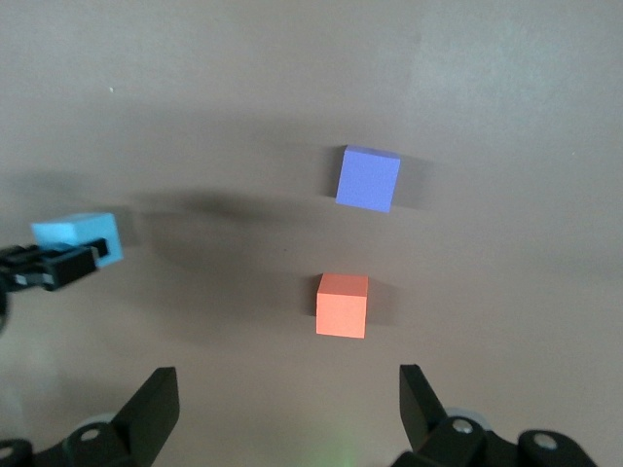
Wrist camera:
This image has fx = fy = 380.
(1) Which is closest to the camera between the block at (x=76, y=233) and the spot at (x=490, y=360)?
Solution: the block at (x=76, y=233)
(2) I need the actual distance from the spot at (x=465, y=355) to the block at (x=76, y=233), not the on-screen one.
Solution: 20.9 in
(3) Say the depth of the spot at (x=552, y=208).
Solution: 17.6 in
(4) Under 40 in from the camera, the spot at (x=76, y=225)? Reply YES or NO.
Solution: YES
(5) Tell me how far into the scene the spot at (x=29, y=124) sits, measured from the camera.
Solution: 20.3 in
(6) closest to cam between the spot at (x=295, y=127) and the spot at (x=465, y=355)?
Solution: the spot at (x=295, y=127)
